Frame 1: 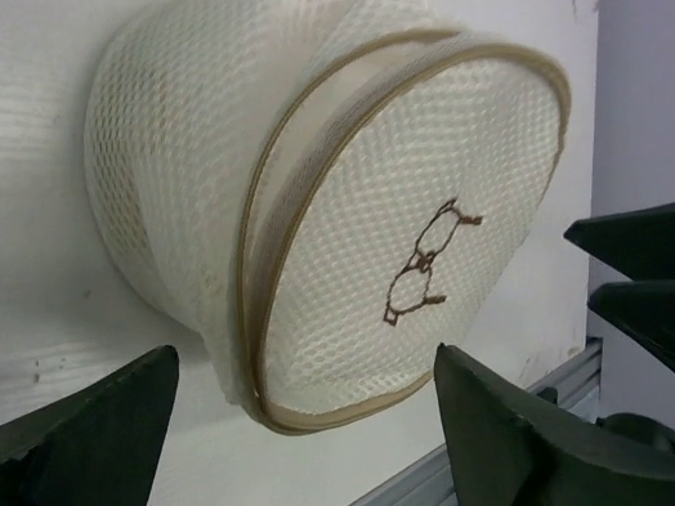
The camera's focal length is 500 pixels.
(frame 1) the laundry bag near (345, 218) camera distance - 15.0 centimetres
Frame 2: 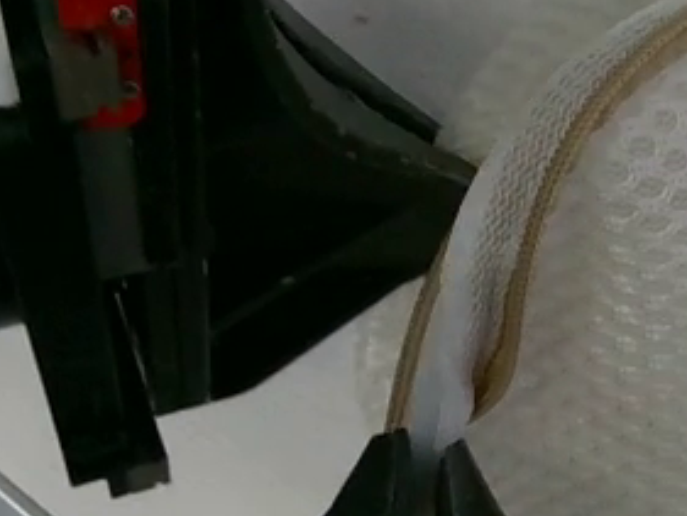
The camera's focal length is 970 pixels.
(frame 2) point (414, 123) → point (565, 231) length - 4.9 centimetres
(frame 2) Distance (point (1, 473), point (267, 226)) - 19.3 centimetres
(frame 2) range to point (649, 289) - 16.2 centimetres
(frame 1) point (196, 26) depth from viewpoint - 16.5 centimetres
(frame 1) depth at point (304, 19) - 16.5 centimetres
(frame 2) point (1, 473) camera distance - 31.4 centimetres
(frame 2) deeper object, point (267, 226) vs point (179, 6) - Point (267, 226)
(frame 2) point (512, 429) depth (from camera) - 16.5 centimetres
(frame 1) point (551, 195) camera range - 56.2 centimetres
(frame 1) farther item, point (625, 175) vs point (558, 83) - Point (625, 175)
